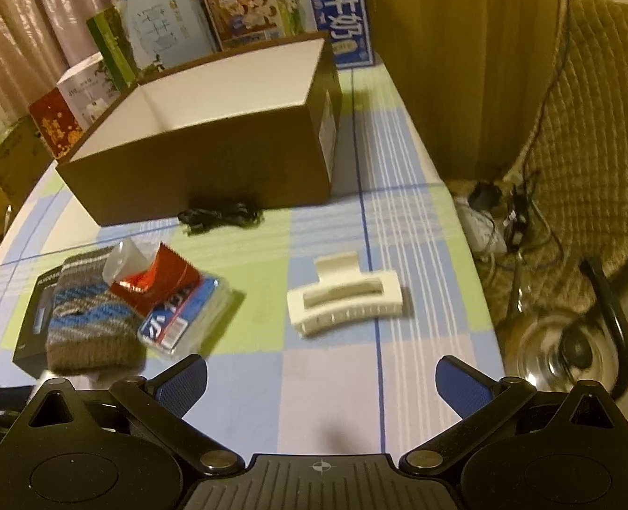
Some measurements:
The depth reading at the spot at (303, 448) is 9 inches.
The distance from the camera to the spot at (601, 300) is 10 inches.
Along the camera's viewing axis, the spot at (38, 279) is 13 inches out.
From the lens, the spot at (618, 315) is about 9 inches away.
